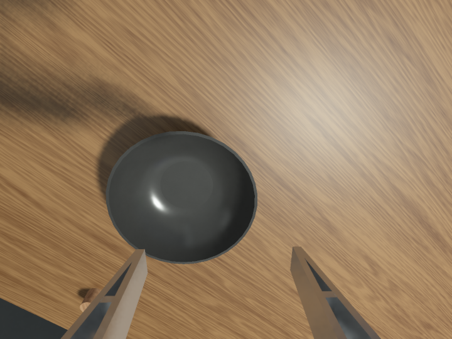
Which is further into the scene, pixel [145, 25] or the bowl located at [182, 197]?
The bowl located at [182, 197] is further away.
please estimate depth for pixel [15, 303]
In cm, please. No need to be exact.
It's 37 cm away.
How far into the scene is the cylinder located at [89, 298], counting from the camera? In cm, please. No need to be exact.
That's 35 cm.
How far away does pixel [224, 86] sit from the point where this was shot? In cm, please. No need to be exact.
Pixel [224, 86] sits about 28 cm away.
